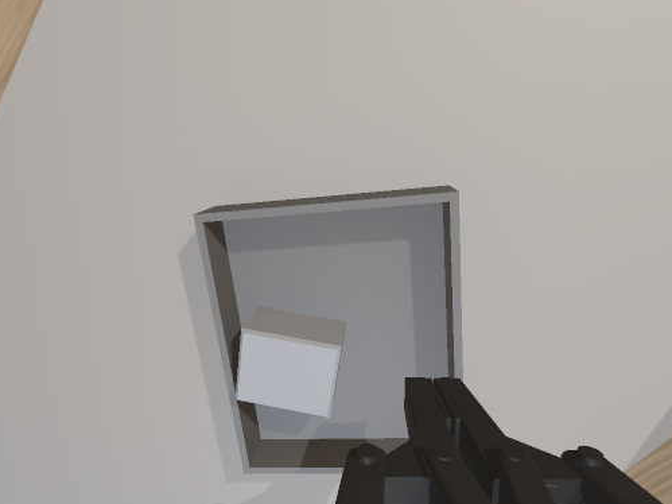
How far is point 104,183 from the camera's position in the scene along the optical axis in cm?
16.0

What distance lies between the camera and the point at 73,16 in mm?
145

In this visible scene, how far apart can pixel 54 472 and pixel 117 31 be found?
211mm

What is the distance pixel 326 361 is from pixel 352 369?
29mm

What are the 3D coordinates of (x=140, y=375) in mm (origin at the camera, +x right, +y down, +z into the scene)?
(-89, 56, 183)

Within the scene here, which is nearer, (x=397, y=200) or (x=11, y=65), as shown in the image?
(x=397, y=200)

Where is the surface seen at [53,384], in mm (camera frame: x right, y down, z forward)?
(-134, 63, 190)

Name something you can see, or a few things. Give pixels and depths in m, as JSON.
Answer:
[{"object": "block", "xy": [290, 360], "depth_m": 0.143}, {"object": "tray", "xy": [352, 286], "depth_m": 0.157}]

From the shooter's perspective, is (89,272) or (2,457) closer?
(89,272)

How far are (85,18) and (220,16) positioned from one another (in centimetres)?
5.0

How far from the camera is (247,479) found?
0.630 ft

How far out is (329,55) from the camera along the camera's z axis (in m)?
0.139

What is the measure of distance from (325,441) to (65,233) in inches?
5.58

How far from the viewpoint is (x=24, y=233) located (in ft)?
0.558

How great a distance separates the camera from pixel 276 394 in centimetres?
14.8

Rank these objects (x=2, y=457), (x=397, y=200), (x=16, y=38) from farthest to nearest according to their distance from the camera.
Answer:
(x=2, y=457), (x=16, y=38), (x=397, y=200)

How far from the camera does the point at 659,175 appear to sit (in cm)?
13.7

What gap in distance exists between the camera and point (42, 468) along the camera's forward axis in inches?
8.06
